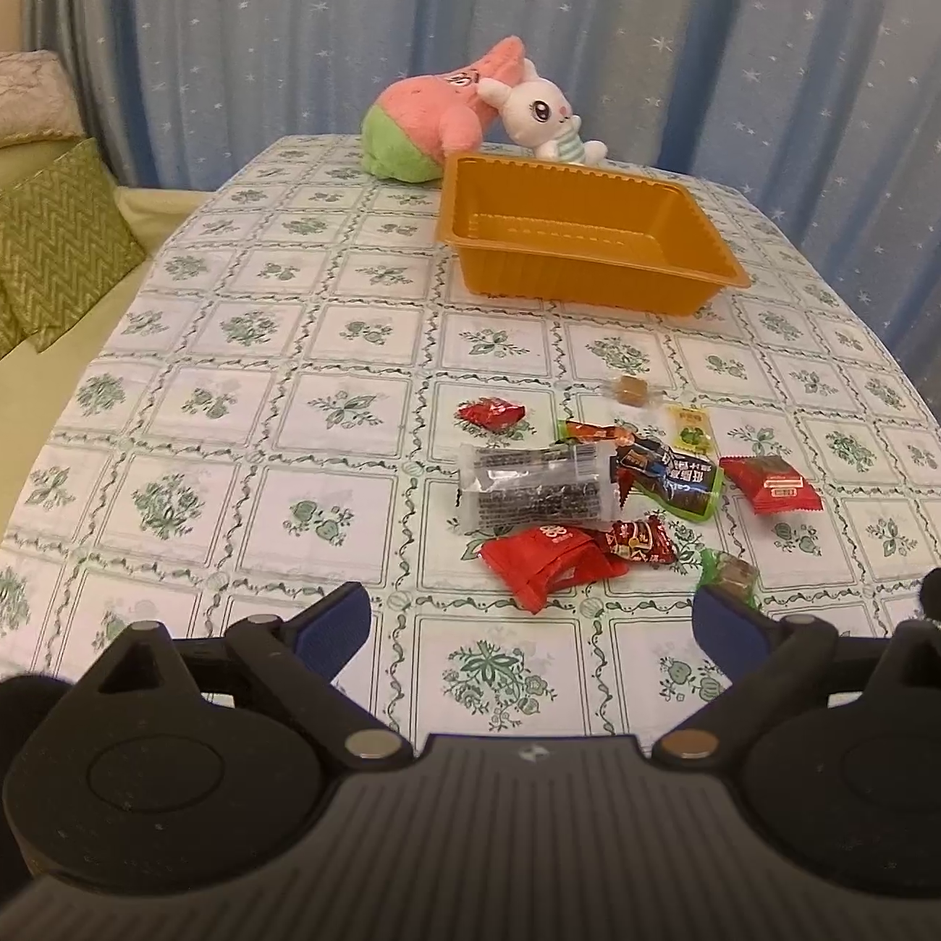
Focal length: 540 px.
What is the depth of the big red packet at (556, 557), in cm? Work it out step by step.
True size ≈ 6.0 cm
Opposite edges: (502, 581), (605, 536)
Apparent size = √((605 − 502)² + (581 − 536)²) = 112 px
Depth = focal length × true size / apparent size = 540 × 6.0 / 112 = 28.9 cm
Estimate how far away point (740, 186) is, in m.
0.86
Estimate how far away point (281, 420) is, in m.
0.33
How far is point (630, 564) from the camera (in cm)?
30.3
